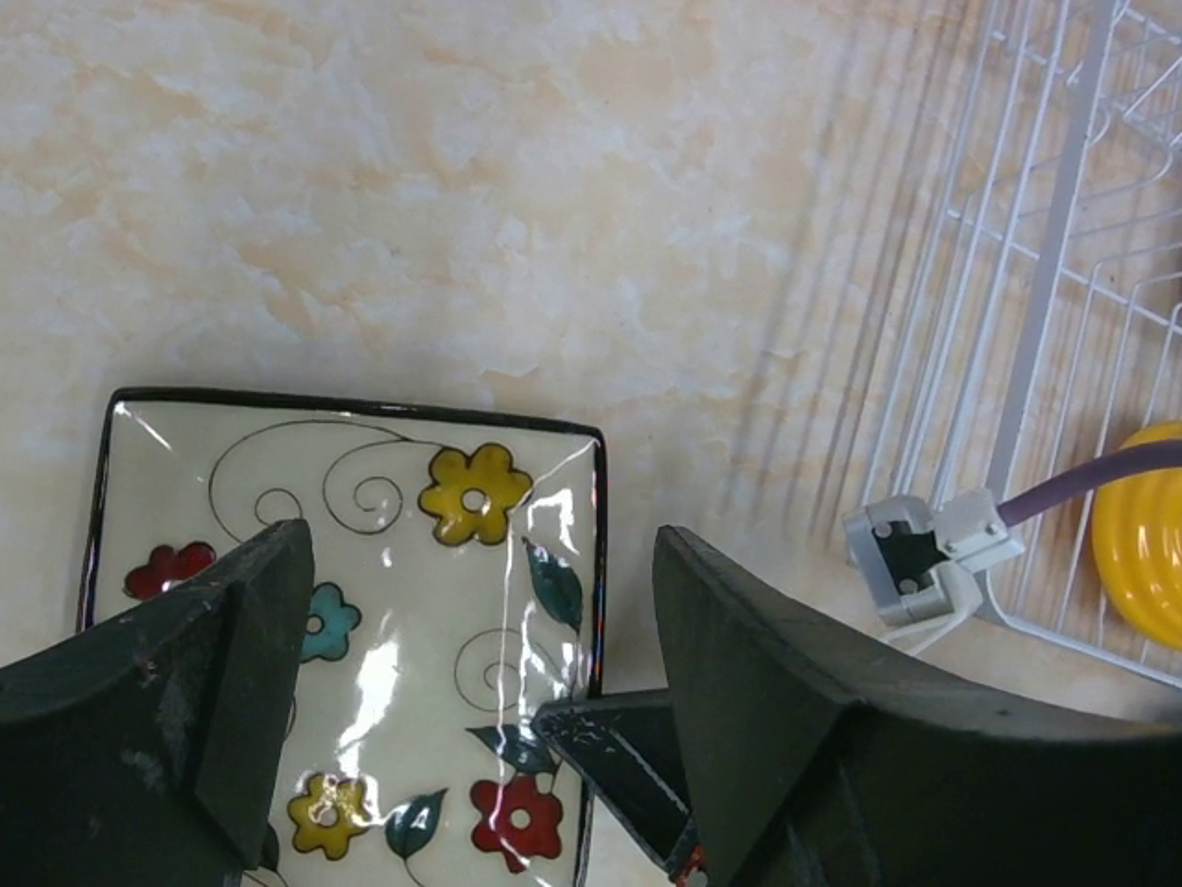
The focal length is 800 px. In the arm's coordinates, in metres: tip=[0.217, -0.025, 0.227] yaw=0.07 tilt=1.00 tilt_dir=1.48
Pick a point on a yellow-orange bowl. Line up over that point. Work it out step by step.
Yellow-orange bowl: at (1168, 527)
Spot straight below the gripper: (361, 537)
Gap right in the image ~ 0.409 m
Gap up in the image ~ 0.006 m
Image right, in the arm's axes = (cos(yaw), sin(yaw)) = (cos(0.07), sin(0.07)) = (0.998, 0.070)
Image up, in the arm's axes = (-sin(yaw), cos(yaw)) = (-0.070, 0.998)
Move = gap right * image right + gap up * image up = 0.409 * (0.998, 0.070) + 0.006 * (-0.070, 0.998) = (0.408, 0.035) m
Target = tip + move = (0.217, -0.025) + (0.408, 0.035) = (0.625, 0.010) m
Length of the move = sqrt(0.408**2 + 0.035**2) = 0.409 m
Lined up to begin with (within 0.02 m)? 0.409 >= 0.02, so no
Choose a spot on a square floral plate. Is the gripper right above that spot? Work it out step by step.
Square floral plate: at (449, 499)
Spot straight below the gripper: (361, 537)
Gap right in the image ~ 0.039 m
Gap up in the image ~ 0.016 m
Image right, in the arm's axes = (cos(yaw), sin(yaw)) = (cos(0.07), sin(0.07)) = (0.998, 0.070)
Image up, in the arm's axes = (-sin(yaw), cos(yaw)) = (-0.070, 0.998)
Move = gap right * image right + gap up * image up = 0.039 * (0.998, 0.070) + 0.016 * (-0.070, 0.998) = (0.038, 0.019) m
Target = tip + move = (0.217, -0.025) + (0.038, 0.019) = (0.255, -0.006) m
Length of the move = sqrt(0.038**2 + 0.019**2) = 0.042 m
Lined up (within 0.02 m)? 0.042 >= 0.02, so no
